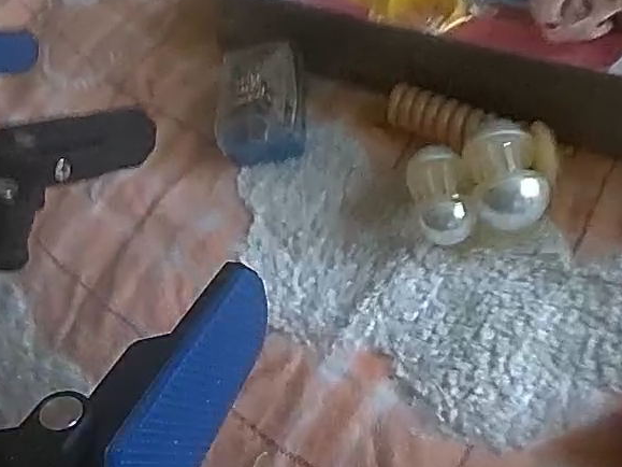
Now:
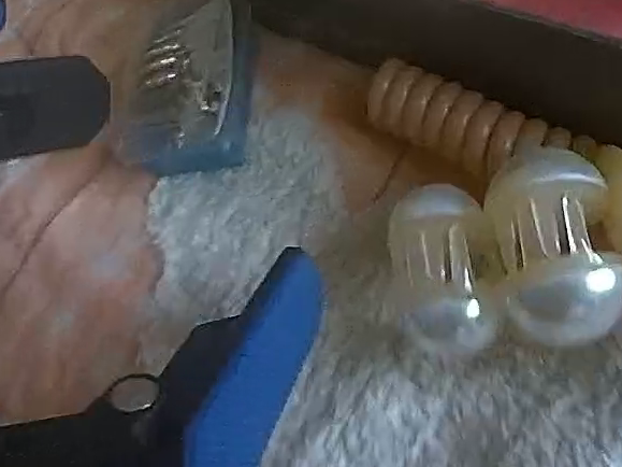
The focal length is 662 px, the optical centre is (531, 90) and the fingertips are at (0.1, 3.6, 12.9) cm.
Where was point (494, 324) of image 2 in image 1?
[471, 223]
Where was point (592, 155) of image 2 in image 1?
[525, 127]
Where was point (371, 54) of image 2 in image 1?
[385, 82]
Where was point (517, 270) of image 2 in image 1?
[482, 182]
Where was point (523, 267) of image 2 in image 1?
[485, 180]
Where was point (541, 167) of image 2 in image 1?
[493, 129]
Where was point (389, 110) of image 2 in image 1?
[400, 114]
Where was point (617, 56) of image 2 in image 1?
[538, 70]
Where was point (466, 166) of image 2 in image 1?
[450, 140]
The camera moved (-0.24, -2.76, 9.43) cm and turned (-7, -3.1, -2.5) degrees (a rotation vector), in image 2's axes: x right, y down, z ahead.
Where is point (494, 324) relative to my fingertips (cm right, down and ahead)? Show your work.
Match in image 1: (471, 223)
Lens distortion: small
Without the rotation = (471, 223) rotated by (7, 3.1, 2.5) degrees = (504, 138)
Disparity in y = 138 − 324 = -186 px
Pixels from centre = 138 − 90 = 48 px
Depth = (focal length × move down − pixels from centre × move ahead) / disparity = (662 × (-2.76) − 48 × 9.43) / (-186) = (-1827.12 − 452.64) / (-186) = -2279.76 / (-186) = 12.3 cm
Right of the camera ≈ -0.7 cm
Down from the camera ≈ 4.6 cm
From the fingertips = (right, down, depth) − fingertips = (-0.7, 4.6, 12.3) − (0.1, 3.6, 12.9) = (-0.8, 1.0, -0.6) cm
If I closed now, would that point be between the fingertips? yes
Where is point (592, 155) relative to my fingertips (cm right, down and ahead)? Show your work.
Match in image 1: (525, 127)
Lens distortion: small
Without the rotation = (525, 127) rotated by (7, 3.1, 2.5) degrees = (561, 47)
Disparity in y = 47 − 155 = -108 px
Pixels from centre = 47 − 90 = -43 px
Depth = (focal length × move down − pixels from centre × move ahead) / disparity = (662 × (-2.76) − (-43) × 9.43) / (-108) = (-1827.12 − (-405.49)) / (-108) = -1421.63 / (-108) = 13.2 cm
Right of the camera = (x − centre x) × depth / focal length = (592 − 531) × 13.2 / 662 = 1.2 cm
Down from the camera = (y − centre y) × depth / focal length = (155 − 90) × 13.2 / 662 = 1.3 cm
From the fingertips = (right, down, depth) − fingertips = (1.2, 1.3, 13.2) − (0.1, 3.6, 12.9) = (1.1, -2.3, 0.3) cm
If I closed now, would that point be between the fingertips? no
